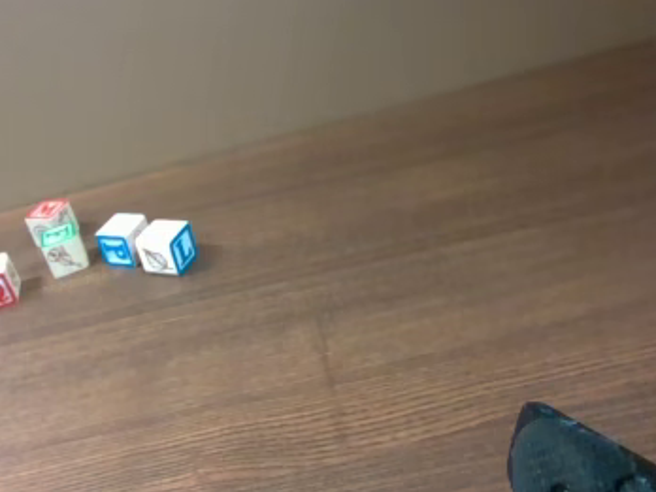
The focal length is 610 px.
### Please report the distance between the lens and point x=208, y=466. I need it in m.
0.298 metres

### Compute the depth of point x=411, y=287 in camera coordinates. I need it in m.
0.393 metres

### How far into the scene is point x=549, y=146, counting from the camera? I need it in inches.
20.5 inches

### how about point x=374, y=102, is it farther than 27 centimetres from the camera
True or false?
True

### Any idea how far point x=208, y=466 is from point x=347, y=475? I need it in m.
0.067 metres

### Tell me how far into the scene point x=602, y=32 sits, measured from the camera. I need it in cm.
66.2 centimetres

